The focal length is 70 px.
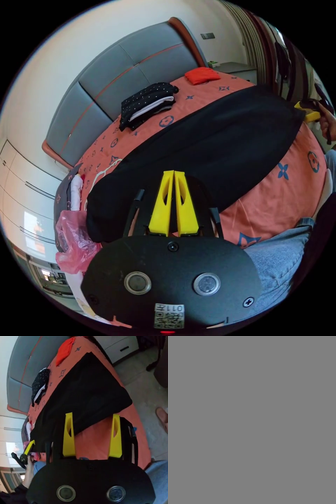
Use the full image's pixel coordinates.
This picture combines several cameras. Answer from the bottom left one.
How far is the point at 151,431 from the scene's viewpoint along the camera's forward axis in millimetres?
498

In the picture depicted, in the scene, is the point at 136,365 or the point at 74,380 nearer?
the point at 74,380

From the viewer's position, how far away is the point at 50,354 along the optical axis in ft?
1.73

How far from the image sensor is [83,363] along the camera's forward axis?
23.4cm

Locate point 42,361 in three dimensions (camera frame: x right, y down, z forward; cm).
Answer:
(-53.8, -69.8, 58.2)

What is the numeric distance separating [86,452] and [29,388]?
1368mm

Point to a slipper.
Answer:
[166,420]

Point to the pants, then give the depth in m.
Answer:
(81, 395), 0.244 m

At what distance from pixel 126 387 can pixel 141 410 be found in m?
0.31

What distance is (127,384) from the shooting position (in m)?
0.64

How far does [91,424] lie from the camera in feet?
0.71

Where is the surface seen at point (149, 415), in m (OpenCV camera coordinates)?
(0.654, -0.031, 0.511)

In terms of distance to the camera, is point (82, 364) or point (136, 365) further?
point (136, 365)

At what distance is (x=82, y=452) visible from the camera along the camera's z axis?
0.24m

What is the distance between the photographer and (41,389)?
537mm

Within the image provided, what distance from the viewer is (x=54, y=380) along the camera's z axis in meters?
0.45

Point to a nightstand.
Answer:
(113, 338)

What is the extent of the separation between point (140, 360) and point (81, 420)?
1015 millimetres

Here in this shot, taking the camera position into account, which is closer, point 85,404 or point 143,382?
point 85,404

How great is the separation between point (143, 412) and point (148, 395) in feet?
0.64
